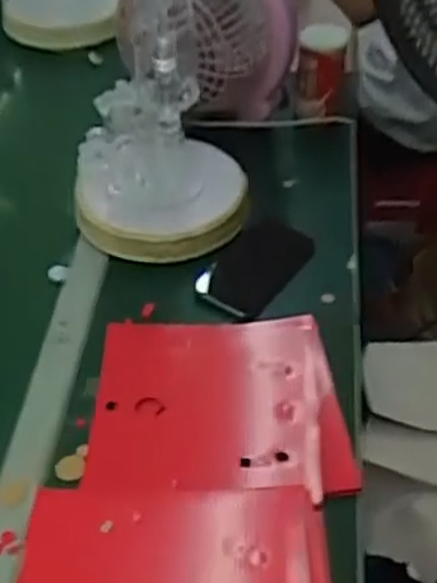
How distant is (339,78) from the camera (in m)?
1.14

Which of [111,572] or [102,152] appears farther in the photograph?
[102,152]

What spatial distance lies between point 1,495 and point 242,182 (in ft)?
1.68

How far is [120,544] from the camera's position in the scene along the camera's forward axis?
0.64 metres

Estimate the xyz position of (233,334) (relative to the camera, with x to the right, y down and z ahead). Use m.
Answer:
(0.016, 0.047, 0.875)

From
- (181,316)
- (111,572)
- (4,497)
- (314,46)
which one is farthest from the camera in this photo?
(314,46)

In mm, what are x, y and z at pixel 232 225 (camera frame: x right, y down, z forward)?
(17, -78, 991)

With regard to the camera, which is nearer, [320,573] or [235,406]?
[320,573]

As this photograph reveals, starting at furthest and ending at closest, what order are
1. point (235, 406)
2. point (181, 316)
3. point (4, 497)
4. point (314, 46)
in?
point (314, 46), point (181, 316), point (235, 406), point (4, 497)

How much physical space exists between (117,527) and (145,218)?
1.370 ft

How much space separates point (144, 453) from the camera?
2.438ft

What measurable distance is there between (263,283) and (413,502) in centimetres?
31.0

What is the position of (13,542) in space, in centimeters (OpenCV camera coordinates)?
(-18.5, 22.5, 69.8)

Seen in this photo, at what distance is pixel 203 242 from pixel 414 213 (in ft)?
3.30

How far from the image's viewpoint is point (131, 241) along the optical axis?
96.6 centimetres

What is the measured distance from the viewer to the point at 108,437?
75.9 cm

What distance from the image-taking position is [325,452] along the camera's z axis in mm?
725

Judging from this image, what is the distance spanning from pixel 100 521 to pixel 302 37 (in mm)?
708

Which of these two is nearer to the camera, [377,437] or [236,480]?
[236,480]

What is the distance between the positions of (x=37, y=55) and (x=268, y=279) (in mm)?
774

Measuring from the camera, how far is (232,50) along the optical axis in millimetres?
1061

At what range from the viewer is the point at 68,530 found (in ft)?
2.08

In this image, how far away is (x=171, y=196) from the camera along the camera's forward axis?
964 mm
